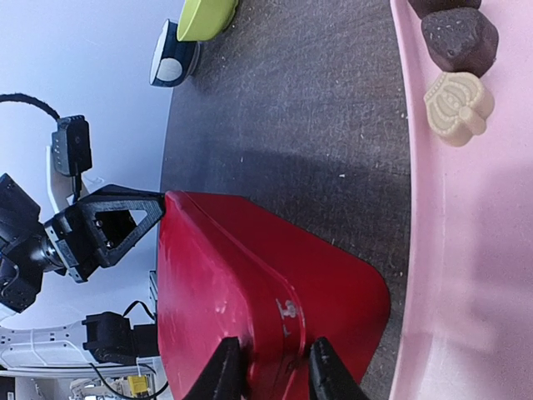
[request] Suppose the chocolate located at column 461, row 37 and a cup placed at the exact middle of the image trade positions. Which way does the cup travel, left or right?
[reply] Right.
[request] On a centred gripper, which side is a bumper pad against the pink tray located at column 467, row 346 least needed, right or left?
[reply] Left.
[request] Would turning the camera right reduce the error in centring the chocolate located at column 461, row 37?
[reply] Yes.
